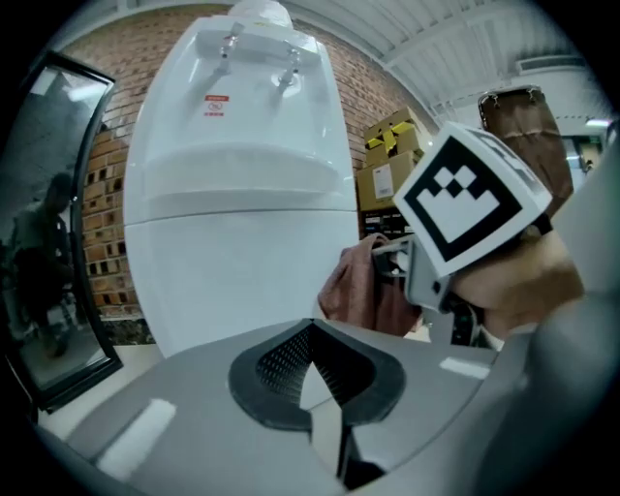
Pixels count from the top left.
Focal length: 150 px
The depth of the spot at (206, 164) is 115 millimetres.
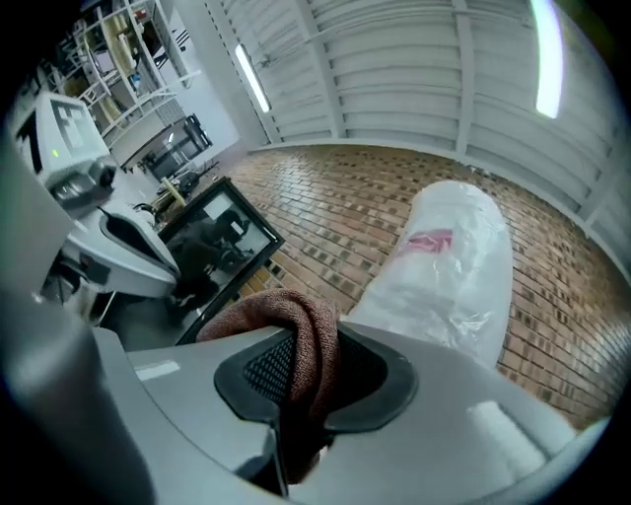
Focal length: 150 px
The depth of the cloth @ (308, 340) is 82 millimetres.
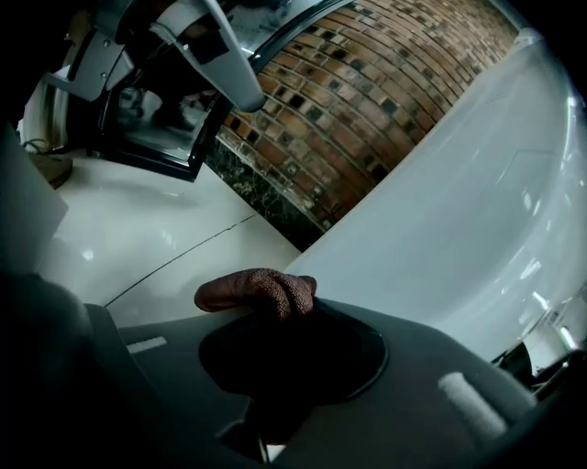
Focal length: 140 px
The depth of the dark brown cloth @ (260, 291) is 90 millimetres.
